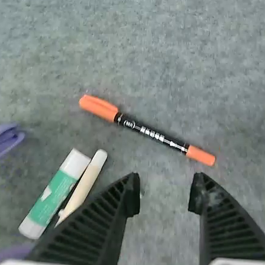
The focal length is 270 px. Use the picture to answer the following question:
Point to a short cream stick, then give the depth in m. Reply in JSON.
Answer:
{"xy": [86, 181], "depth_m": 0.246}

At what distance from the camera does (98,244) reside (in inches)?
3.54

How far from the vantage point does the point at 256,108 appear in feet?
0.810

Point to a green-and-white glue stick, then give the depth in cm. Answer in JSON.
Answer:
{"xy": [53, 194], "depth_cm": 24.1}

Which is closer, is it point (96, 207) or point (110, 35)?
point (96, 207)

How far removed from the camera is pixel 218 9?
0.283 metres

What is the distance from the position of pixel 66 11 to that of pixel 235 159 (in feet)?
0.793

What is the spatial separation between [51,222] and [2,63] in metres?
0.178

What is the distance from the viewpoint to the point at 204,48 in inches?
10.77

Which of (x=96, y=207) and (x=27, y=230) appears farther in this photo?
(x=27, y=230)

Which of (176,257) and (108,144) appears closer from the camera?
(176,257)

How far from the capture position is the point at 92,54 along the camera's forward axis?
29.4 cm

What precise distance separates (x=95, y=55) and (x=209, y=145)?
15.1 cm

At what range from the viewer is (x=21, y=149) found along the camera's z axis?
10.96 inches

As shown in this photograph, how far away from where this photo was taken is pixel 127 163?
0.836 feet

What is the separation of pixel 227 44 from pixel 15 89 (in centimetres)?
22.2

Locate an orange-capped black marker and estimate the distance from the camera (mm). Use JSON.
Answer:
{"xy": [144, 129], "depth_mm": 252}

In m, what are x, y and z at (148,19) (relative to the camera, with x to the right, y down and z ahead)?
(0.017, -0.121, 0.295)

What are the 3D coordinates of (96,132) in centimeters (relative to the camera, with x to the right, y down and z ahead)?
(-3.5, 0.0, 27.0)

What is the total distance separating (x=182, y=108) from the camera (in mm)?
260
